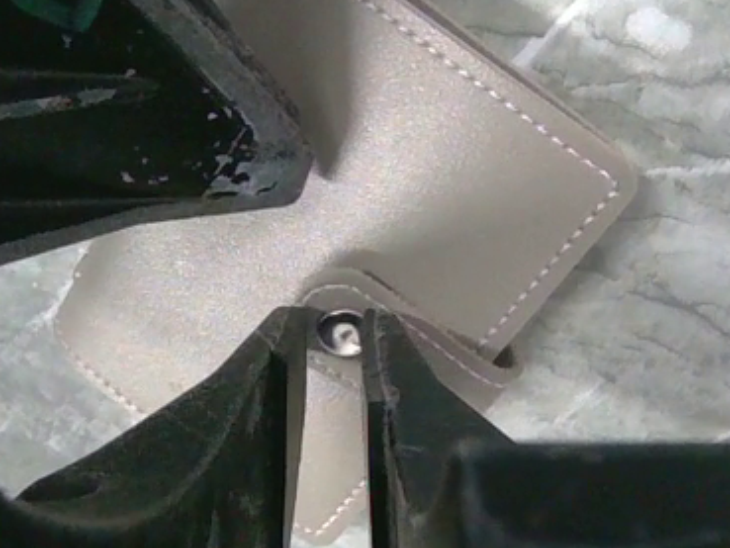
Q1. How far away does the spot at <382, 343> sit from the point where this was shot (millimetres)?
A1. Around 125 mm

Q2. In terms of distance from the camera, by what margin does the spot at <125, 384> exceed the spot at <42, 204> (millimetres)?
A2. Around 63 mm

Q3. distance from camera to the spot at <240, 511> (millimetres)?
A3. Around 85 mm

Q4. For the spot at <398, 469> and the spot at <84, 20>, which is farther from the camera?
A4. The spot at <84, 20>

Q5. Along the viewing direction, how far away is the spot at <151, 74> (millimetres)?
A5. Around 113 mm

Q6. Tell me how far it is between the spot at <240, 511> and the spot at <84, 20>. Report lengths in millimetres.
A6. Around 61 mm

